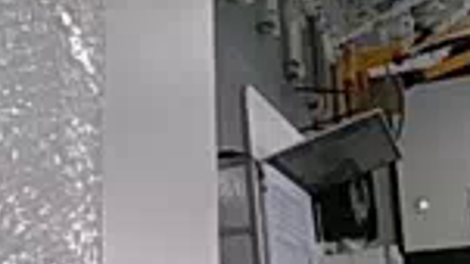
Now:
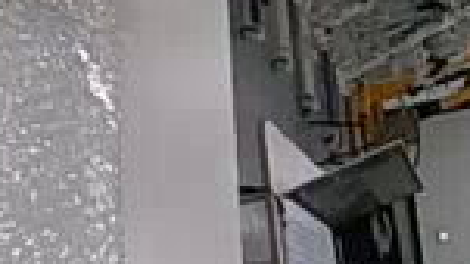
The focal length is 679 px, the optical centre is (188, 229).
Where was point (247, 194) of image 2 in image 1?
[227, 158]
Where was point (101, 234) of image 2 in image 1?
[79, 193]
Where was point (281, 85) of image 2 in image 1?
[268, 49]
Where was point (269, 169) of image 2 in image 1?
[250, 134]
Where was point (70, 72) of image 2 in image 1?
[52, 36]
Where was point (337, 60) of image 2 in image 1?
[325, 26]
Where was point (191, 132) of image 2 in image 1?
[171, 96]
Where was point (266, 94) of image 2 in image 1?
[251, 58]
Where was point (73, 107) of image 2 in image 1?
[55, 69]
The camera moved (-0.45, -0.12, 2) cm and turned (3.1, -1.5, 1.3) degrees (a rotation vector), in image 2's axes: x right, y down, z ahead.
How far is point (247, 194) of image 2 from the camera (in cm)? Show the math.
Same point in image 1: (227, 158)
Lens distortion: small
Corrected for the turn = (227, 158) rotated by (-3.1, 1.5, -1.3) degrees = (243, 194)
Parallax in x = 243 - 247 = -4 px, too small to triangulate
Depth ≈ 121.8 cm
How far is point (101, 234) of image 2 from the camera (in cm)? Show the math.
Same point in image 1: (79, 193)
Lens distortion: small
Corrected for the turn = (79, 193) rotated by (-3.1, 1.5, -1.3) degrees = (97, 232)
Parallax in x = 97 - 101 = -4 px, too small to triangulate
Depth ≈ 40.1 cm
